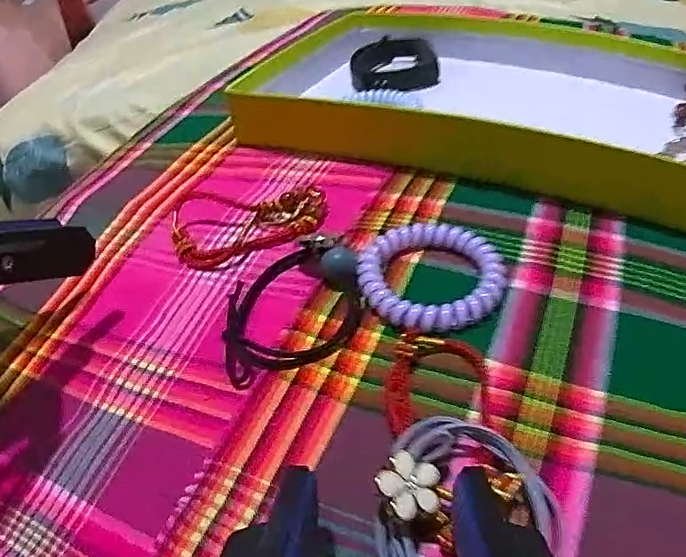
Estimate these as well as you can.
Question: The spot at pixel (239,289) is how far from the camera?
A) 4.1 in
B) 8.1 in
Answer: B

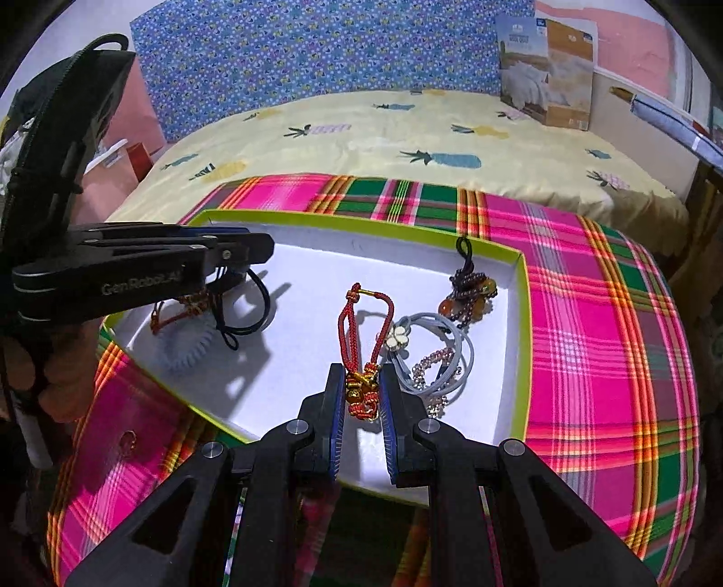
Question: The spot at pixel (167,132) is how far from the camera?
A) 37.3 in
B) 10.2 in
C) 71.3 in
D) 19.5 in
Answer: A

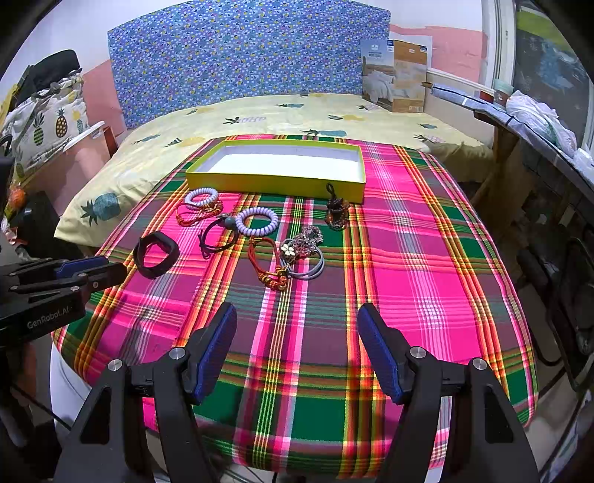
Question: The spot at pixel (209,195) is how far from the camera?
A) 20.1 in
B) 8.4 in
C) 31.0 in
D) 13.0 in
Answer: D

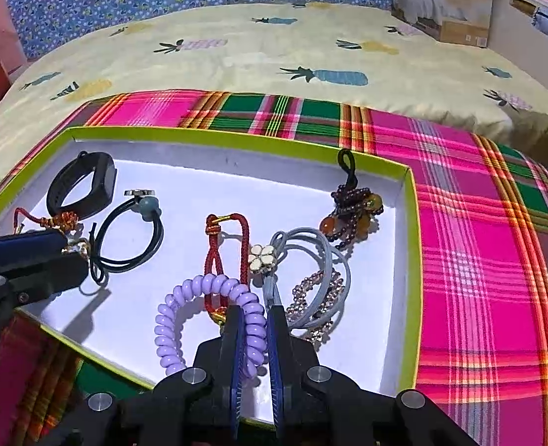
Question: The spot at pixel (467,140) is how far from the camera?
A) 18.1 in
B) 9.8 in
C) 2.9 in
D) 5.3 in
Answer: B

